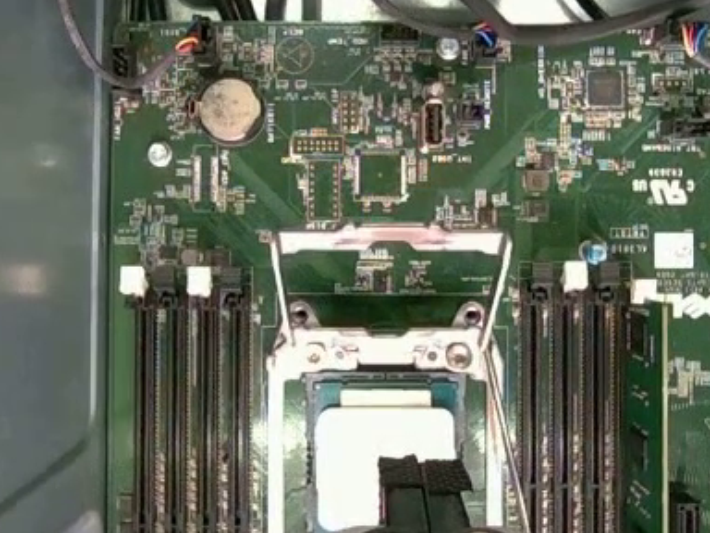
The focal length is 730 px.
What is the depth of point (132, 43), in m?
0.241
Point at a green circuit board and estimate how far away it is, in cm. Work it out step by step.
Position in the image: (607, 145)
Edges: (536, 49), (536, 522)
Span in pixels = 522 - 49 = 473 px
Physical span ≈ 15.4 cm
Distance from the camera = focal length · physical span / span in pixels = 730 · 15.4 / 473 = 23.8 cm
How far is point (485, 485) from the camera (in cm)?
23.6
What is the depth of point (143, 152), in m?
0.240
